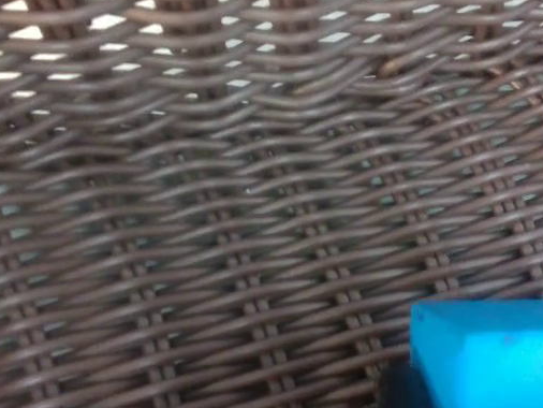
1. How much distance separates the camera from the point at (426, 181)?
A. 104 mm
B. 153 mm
B
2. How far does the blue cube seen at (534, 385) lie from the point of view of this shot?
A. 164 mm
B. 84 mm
B
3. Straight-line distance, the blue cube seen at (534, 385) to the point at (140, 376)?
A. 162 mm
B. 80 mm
B
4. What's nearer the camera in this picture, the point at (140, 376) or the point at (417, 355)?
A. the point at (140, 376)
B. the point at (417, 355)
B
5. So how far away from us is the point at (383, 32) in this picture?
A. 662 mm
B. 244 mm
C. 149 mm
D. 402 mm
C
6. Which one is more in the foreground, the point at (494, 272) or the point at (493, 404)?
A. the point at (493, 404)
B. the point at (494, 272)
A
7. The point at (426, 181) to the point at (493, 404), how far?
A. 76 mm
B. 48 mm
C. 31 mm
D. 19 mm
A
